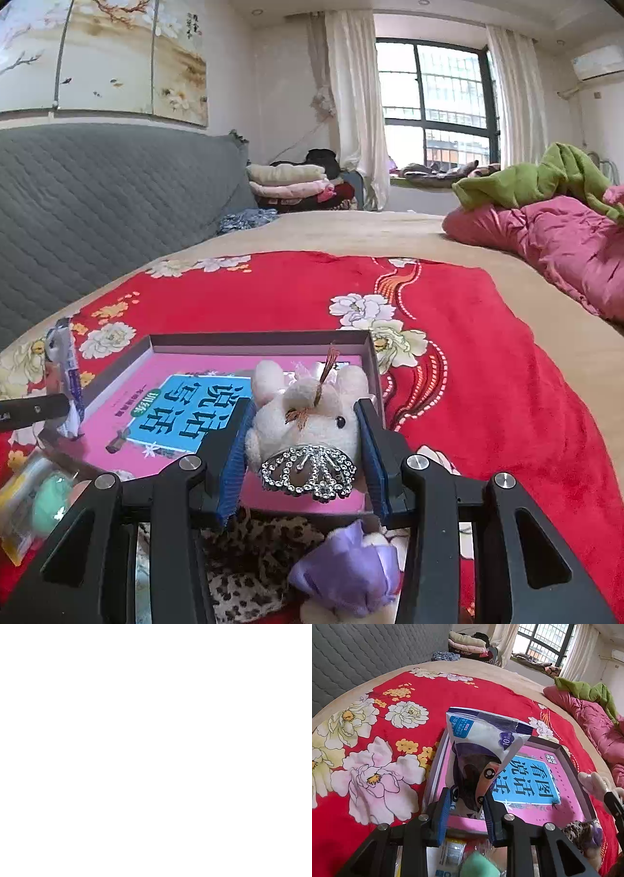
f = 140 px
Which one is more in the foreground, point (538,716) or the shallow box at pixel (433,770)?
the shallow box at pixel (433,770)
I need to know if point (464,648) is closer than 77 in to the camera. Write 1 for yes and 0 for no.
1
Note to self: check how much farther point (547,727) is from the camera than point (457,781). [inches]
about 12.7 in
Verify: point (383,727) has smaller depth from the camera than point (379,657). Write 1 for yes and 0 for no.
1
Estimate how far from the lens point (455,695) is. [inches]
about 16.6 in
